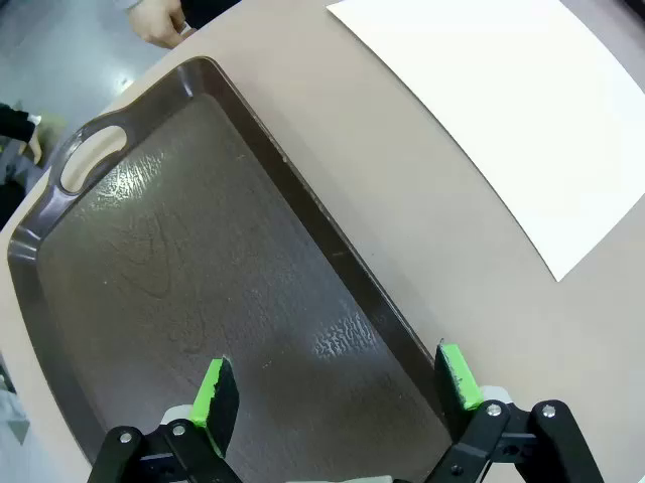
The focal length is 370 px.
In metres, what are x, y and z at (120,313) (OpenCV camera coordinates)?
(-0.164, 0.056, 0.264)

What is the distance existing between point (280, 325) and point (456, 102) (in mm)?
210

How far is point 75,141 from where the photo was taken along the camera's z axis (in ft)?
0.863

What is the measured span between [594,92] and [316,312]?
0.992 ft

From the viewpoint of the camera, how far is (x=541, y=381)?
212 millimetres

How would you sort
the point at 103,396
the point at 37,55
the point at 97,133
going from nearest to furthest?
the point at 103,396, the point at 97,133, the point at 37,55

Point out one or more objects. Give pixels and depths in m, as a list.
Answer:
- oval handle cutout [93, 162]: 0.289 m

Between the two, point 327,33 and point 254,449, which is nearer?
point 254,449

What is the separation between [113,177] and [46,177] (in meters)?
0.109

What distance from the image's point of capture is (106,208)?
28.2 centimetres

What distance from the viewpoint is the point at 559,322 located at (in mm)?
216

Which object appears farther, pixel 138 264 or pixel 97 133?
pixel 97 133

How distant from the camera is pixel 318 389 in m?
0.233

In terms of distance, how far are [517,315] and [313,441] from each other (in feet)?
0.543

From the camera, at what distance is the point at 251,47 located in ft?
0.942

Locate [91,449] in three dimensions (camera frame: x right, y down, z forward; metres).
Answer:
(-0.198, 0.177, 0.233)

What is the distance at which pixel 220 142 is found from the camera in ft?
0.891

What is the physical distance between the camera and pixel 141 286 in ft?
0.867
